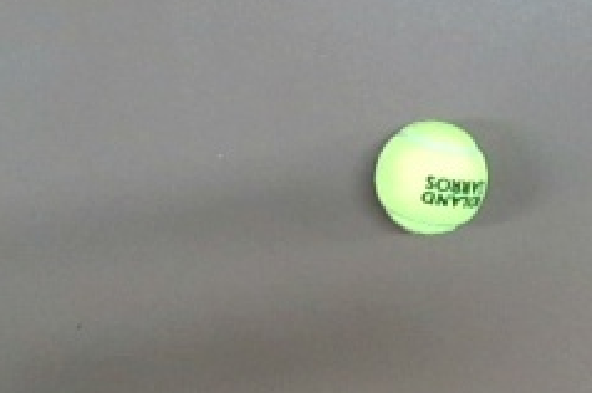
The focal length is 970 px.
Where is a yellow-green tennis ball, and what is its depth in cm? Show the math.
Location: (429, 180)
Edges: (374, 177), (486, 177)
Size in pixels = 486 - 374 = 112 px
Actual size ≈ 6.7 cm
Distance = focal length × actual size / size in pixels = 970 × 6.7 / 112 = 58.0 cm
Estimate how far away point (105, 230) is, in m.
0.632
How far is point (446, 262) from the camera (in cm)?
63.2
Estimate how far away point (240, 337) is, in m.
0.642
